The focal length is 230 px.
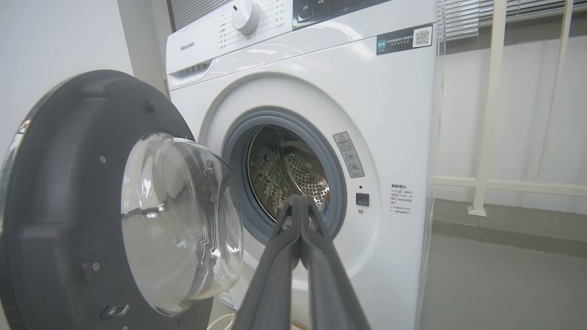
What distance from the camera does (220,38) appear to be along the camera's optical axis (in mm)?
421

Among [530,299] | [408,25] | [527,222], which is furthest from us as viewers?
[527,222]

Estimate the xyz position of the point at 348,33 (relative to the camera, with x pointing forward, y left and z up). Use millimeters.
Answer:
(296, -78, 177)

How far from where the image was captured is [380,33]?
0.275 meters

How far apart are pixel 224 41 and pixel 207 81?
0.094 meters

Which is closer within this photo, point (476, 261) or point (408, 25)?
point (408, 25)

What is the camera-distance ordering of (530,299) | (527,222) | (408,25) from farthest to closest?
1. (527,222)
2. (530,299)
3. (408,25)

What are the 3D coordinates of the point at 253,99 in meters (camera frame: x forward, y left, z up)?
(0.441, 0.073, 0.129)

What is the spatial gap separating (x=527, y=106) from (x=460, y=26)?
40.2 cm

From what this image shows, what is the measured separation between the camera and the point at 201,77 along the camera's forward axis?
0.478 meters

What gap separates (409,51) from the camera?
26.4cm

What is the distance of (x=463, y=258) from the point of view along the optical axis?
79.2cm

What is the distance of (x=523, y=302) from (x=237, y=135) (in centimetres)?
91.2

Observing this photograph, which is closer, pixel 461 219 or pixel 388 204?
pixel 388 204

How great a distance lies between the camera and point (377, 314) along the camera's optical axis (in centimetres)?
41.4

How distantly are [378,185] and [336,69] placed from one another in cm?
18.9

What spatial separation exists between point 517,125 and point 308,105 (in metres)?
0.962

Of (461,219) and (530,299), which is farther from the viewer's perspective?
(461,219)

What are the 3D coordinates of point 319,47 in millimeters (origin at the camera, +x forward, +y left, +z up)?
(323, -42, 171)

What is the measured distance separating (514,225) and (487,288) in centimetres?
34.6

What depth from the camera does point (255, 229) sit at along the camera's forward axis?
22.26 inches

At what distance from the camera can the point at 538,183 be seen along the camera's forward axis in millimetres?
813

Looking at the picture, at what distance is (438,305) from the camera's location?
63.4 centimetres
